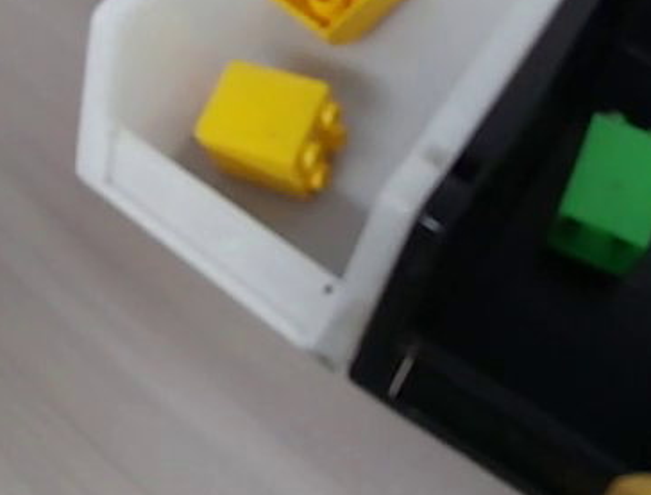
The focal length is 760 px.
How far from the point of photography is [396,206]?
19.0 cm

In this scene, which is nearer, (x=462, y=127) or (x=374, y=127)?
(x=462, y=127)

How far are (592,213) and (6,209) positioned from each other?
0.229 meters

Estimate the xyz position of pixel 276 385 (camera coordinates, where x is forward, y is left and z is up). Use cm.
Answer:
(25.7, 1.7, -4.8)

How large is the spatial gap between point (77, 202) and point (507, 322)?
0.172 m

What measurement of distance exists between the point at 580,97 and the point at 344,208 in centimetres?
9.5

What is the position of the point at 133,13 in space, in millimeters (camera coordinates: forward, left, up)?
(226, 61, 74)

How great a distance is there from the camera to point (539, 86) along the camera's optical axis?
0.635ft

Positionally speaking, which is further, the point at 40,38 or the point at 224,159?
the point at 40,38

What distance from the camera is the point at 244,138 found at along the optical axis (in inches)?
9.89

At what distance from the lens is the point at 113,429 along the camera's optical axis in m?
0.259

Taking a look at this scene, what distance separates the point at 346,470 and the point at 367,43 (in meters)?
0.165

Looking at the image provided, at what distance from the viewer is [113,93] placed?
0.240 meters

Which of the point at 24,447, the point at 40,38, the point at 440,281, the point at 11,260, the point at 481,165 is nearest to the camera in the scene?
the point at 481,165

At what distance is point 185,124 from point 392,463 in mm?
149

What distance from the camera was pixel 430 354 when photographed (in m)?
0.207

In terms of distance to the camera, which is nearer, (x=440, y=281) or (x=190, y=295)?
(x=440, y=281)

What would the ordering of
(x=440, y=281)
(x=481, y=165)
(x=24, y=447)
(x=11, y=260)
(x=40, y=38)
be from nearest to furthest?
(x=481, y=165) → (x=440, y=281) → (x=24, y=447) → (x=11, y=260) → (x=40, y=38)

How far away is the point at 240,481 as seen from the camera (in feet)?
0.810

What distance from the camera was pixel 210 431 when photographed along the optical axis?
0.834 ft

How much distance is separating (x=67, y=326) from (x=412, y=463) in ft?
0.451

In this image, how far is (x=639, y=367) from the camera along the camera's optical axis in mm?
237

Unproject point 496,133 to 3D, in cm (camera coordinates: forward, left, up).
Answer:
(19.1, -4.5, 2.9)
